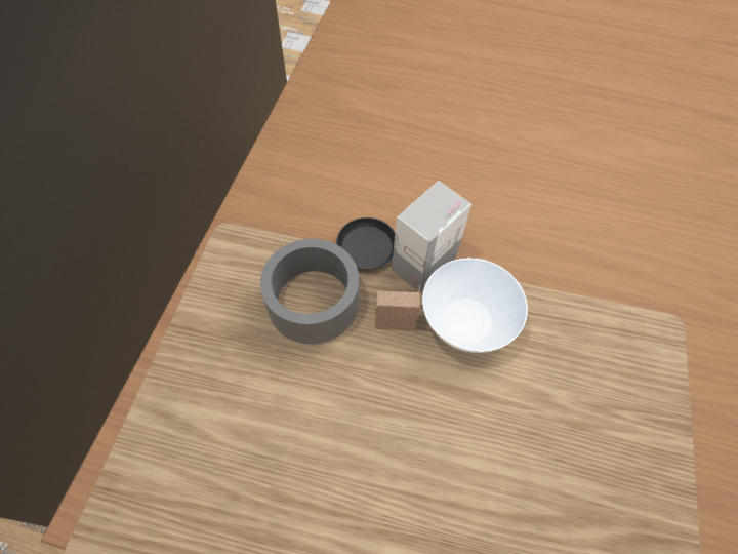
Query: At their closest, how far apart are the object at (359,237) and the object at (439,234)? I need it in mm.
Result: 5
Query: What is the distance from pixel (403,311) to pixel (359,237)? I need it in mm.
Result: 129
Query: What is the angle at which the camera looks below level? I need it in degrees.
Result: 60
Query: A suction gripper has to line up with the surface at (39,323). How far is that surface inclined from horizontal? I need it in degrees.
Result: 90
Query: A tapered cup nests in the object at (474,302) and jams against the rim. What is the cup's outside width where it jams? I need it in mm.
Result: 100
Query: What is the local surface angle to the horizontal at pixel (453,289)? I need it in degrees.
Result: 48
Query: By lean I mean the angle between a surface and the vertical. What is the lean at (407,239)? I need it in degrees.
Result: 0
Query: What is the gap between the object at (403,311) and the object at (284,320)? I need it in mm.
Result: 19
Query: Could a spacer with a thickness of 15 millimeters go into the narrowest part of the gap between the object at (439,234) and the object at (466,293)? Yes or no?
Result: No.
